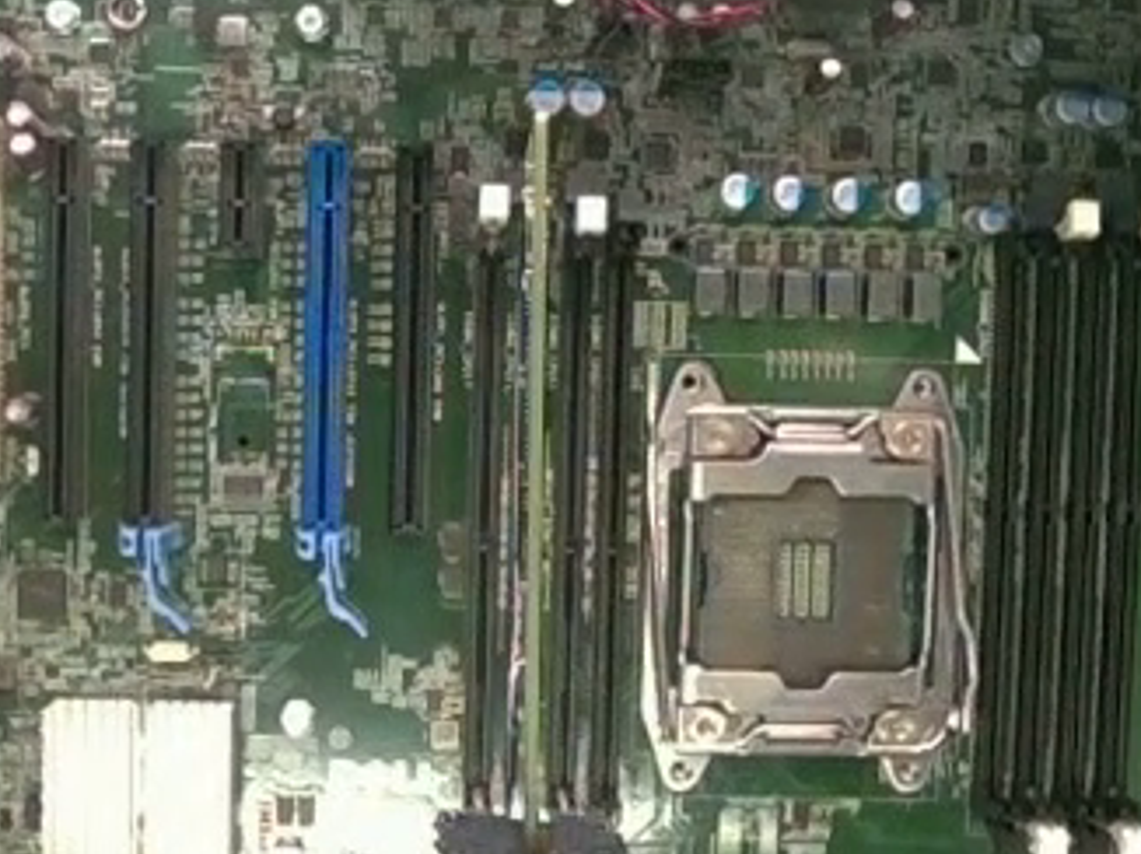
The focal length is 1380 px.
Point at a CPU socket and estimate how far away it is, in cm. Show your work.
Location: (803, 537)
Edge pixels: (810, 411), (810, 754)
Size in the image = 754 - 411 = 343 px
Actual size ~ 8.3 cm
Distance from the camera = focal length * actual size / size in the image = 1380 * 8.3 / 343 = 33.4 cm
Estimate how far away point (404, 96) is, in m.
0.329
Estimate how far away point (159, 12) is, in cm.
32.7
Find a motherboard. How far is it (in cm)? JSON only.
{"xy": [421, 397], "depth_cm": 33.0}
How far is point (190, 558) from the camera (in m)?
0.332
